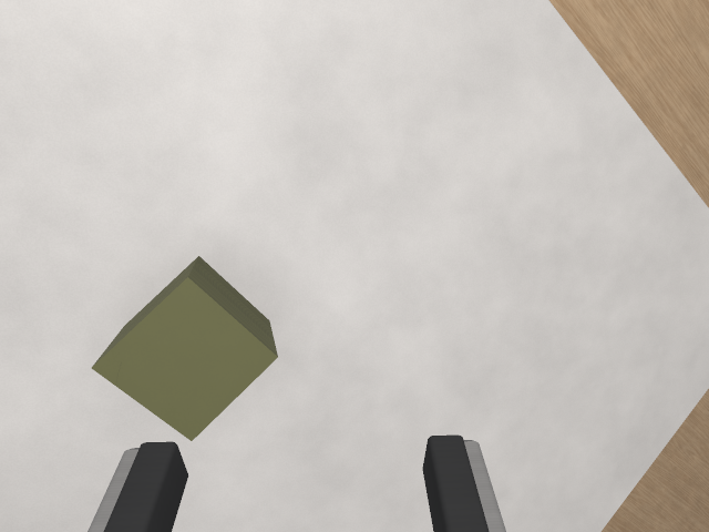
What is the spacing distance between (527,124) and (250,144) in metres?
0.17

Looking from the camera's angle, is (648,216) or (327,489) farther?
(648,216)

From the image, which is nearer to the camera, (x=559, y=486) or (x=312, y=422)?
(x=312, y=422)

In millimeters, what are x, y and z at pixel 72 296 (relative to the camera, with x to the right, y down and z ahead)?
(-141, 15, 210)

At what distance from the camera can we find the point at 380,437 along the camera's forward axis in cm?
27.3

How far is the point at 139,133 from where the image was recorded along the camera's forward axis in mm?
204

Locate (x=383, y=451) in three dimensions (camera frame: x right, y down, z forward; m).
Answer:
(0.019, 0.122, 0.276)

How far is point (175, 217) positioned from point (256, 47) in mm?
95

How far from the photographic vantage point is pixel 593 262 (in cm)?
29.2

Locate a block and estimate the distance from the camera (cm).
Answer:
(191, 350), 17.9 cm

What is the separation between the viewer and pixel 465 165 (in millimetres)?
253

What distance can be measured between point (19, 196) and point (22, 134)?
28mm

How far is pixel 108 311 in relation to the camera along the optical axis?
0.708 ft

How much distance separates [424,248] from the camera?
256mm

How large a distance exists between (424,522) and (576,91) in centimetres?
30.5

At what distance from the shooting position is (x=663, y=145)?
1.23m

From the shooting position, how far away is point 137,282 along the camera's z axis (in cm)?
21.7
